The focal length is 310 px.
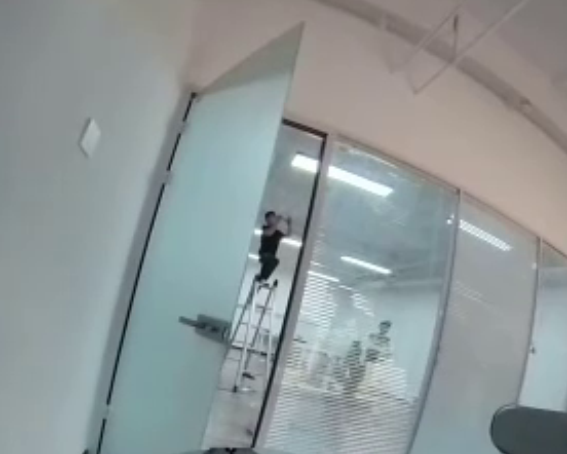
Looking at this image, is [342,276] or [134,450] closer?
[134,450]

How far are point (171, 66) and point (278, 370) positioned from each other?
1696 millimetres

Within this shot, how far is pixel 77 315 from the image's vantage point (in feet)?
3.05

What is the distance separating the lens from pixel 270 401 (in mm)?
1577

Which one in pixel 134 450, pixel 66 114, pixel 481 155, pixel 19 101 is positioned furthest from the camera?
pixel 481 155

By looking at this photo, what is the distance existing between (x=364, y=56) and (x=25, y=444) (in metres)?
2.93

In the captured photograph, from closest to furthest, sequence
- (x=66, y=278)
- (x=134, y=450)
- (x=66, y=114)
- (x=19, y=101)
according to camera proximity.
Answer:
(x=19, y=101), (x=66, y=114), (x=66, y=278), (x=134, y=450)

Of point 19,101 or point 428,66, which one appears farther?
point 428,66

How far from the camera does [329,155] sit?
2.04m

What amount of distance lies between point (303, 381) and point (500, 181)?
2296mm

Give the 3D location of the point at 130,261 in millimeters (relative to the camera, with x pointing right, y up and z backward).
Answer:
(-810, -165, -1515)

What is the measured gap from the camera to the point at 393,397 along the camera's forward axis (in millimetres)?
1811

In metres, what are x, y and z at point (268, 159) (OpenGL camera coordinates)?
(-0.050, 0.236, -1.095)

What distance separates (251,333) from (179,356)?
2.203 ft

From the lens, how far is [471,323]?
2098 millimetres

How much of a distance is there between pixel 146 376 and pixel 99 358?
0.34 meters

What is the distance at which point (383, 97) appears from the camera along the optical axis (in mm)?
2259

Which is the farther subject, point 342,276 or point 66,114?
point 342,276

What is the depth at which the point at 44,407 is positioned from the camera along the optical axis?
0.70 metres

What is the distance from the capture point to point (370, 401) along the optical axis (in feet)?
5.78

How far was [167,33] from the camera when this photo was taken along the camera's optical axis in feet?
3.95

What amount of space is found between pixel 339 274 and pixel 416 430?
1216 millimetres

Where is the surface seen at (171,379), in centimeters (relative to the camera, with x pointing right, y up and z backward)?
(-41.8, -57.3, -102.4)
